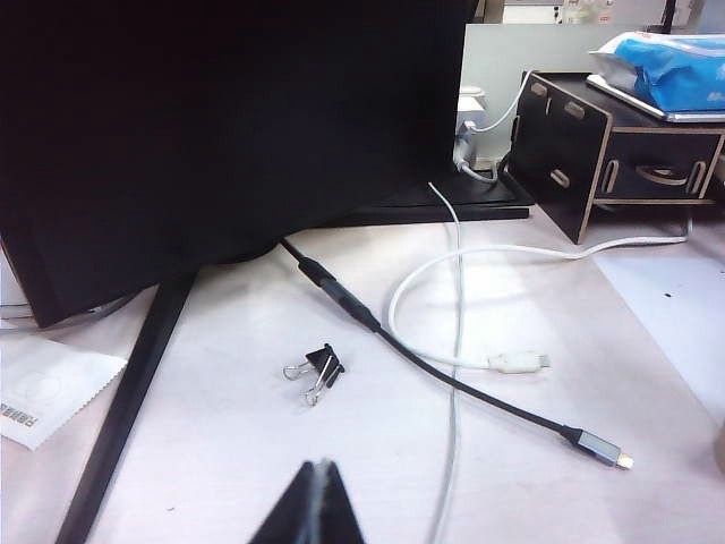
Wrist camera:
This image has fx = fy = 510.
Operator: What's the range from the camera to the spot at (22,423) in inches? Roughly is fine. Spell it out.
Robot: Eleven inches.
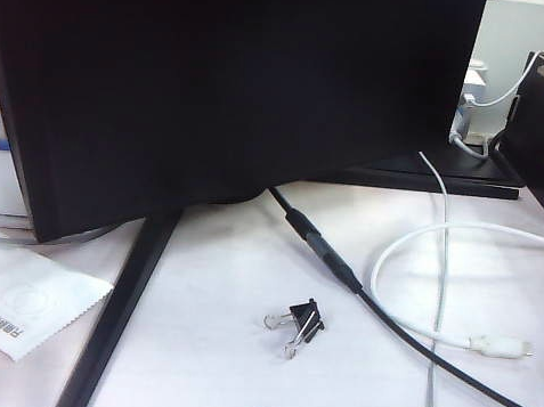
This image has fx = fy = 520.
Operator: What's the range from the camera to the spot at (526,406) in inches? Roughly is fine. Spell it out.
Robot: Eleven inches.
